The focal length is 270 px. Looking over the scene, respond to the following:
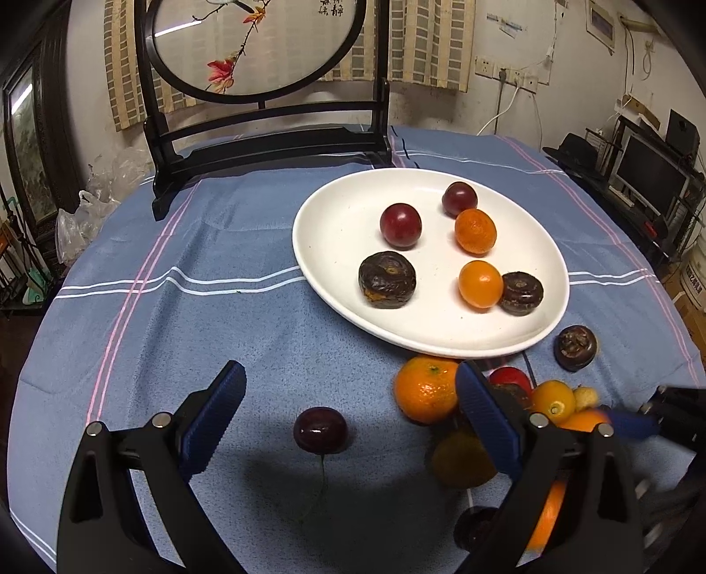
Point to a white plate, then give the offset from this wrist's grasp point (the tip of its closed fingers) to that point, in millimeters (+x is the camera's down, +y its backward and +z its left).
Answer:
(336, 220), offset (-103, -131, 13)

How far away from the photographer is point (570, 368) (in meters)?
0.155

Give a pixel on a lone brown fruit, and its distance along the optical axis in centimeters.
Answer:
[575, 346], 15.2 centimeters

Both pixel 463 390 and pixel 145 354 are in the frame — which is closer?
pixel 463 390

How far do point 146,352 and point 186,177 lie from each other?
12.41 inches

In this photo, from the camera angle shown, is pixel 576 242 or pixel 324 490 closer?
pixel 324 490

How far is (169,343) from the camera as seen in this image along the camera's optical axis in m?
0.175

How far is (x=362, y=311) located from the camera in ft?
0.618

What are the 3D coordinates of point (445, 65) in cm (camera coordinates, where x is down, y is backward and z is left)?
(-78.6, -66.3, -33.4)

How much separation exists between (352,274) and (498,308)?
0.408ft

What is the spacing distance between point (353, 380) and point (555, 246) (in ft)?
0.761

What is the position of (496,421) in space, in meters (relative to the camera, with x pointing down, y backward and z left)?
(0.043, -0.073, -0.049)

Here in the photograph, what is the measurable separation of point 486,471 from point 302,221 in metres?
0.224

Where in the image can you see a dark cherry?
(320, 429)

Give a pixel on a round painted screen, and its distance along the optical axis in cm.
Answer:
(265,110), 30.3 cm

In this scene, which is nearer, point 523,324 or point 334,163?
point 523,324

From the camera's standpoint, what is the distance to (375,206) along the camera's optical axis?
0.289 m

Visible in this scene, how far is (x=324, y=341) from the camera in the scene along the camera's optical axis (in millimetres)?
186

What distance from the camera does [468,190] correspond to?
26.1 centimetres

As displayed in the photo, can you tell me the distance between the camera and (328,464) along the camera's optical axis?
0.428ft

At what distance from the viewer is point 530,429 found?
62 millimetres
